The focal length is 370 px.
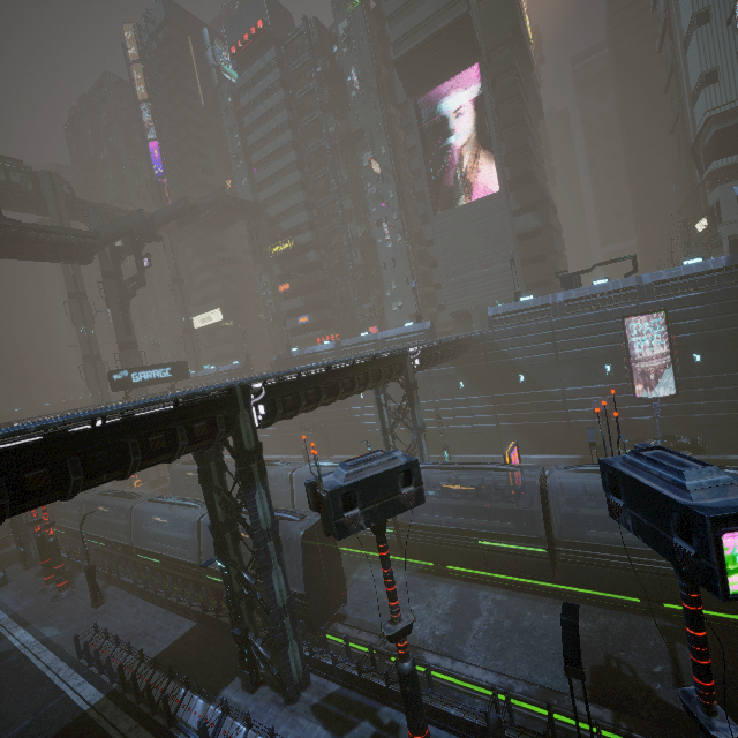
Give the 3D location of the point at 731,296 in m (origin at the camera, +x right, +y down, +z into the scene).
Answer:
(24.88, -4.94, 25.31)

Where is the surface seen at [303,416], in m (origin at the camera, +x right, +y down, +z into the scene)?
(-8.58, 6.30, 48.59)

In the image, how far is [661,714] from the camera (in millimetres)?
12039

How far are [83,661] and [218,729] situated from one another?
34.6ft

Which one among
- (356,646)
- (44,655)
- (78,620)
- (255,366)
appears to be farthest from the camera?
(255,366)

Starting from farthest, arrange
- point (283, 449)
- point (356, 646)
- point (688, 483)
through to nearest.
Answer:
point (283, 449)
point (356, 646)
point (688, 483)

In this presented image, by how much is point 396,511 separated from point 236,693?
476 inches

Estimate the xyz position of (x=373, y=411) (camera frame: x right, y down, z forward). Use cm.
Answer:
(47, 485, 4256)

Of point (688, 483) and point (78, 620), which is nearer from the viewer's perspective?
point (688, 483)

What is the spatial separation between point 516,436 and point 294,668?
26990 millimetres

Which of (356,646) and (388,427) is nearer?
(356,646)

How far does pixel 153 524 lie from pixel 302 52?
65422mm

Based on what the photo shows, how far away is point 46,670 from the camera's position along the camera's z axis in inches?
707

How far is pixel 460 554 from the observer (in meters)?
19.8

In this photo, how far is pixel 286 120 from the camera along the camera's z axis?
181ft

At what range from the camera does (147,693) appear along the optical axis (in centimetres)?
1420

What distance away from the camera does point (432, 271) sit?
5097 centimetres

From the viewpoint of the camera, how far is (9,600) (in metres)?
25.6

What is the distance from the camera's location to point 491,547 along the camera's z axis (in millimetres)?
18703

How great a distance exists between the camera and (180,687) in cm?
1449

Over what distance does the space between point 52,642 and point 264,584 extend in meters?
16.5

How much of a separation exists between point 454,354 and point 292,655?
23542 mm

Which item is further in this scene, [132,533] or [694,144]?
[694,144]
